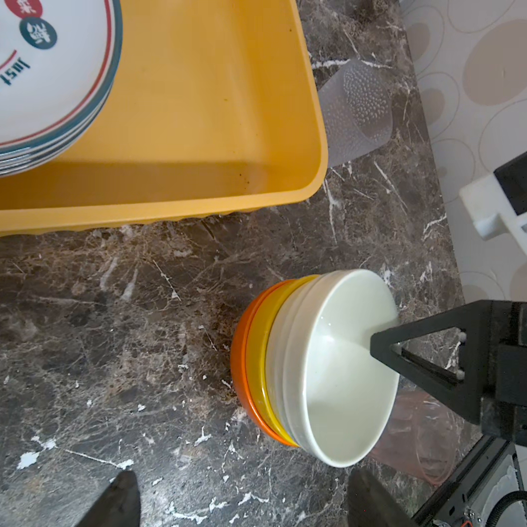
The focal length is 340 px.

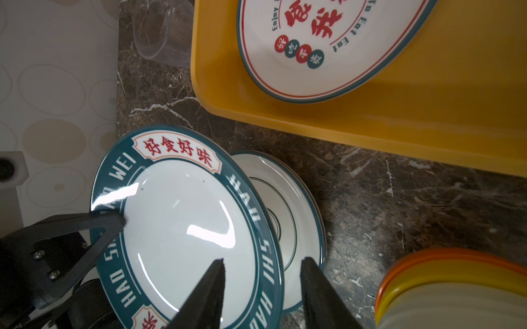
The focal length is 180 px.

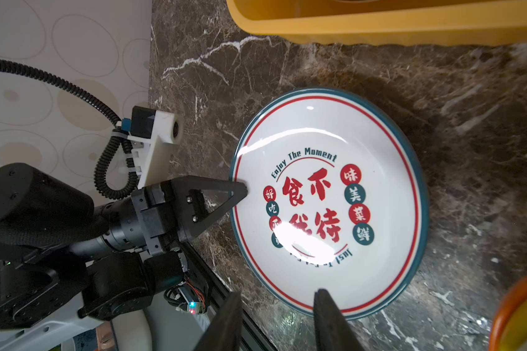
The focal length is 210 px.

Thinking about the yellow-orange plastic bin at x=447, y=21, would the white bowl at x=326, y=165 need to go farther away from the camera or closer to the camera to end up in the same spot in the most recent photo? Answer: closer
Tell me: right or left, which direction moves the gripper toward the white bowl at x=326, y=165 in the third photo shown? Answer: right
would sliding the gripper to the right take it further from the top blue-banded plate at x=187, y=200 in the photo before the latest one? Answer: yes
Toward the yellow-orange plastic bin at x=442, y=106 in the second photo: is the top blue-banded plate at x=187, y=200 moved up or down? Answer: up
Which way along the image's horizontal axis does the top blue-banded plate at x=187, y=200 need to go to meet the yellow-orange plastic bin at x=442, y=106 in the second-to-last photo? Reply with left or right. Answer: right
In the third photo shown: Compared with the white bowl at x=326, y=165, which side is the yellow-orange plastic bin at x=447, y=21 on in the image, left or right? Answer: right
